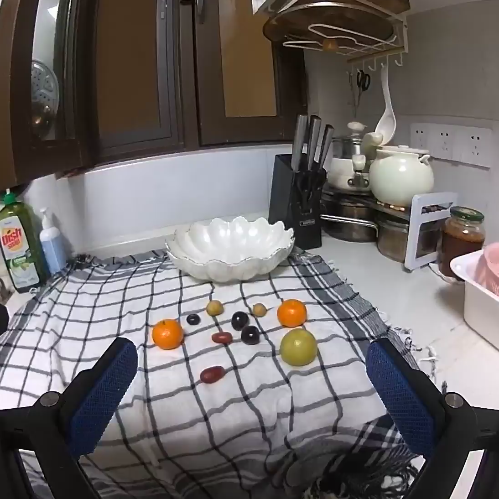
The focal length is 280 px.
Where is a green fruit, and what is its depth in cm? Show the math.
Pixel: (299, 348)
Edge pixels: (280, 347), (317, 347)
Size in pixels = 317 − 280 = 37 px
Physical size ≈ 4.6 cm
Depth = focal length × physical size ÷ size in pixels = 280 × 4.6 ÷ 37 = 34.8 cm
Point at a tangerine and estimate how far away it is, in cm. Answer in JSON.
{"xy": [168, 333], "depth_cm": 36.8}
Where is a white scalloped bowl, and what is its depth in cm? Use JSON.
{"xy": [220, 251], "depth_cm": 68.5}
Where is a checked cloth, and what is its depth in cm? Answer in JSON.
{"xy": [185, 451], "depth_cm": 24.5}
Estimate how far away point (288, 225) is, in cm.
66.4
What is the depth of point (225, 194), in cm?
76.1
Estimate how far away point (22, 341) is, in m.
0.366
